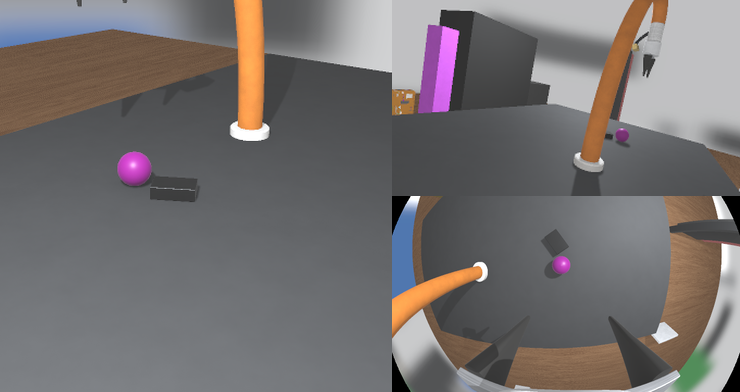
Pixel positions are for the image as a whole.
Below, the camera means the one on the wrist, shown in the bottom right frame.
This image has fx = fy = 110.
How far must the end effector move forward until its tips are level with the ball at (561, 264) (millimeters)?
I'd say 249 millimeters.

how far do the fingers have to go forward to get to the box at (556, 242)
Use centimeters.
28.6 centimeters.

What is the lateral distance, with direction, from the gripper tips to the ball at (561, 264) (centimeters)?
Estimate: 2.6 centimeters to the left.

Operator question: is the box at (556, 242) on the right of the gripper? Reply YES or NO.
NO.

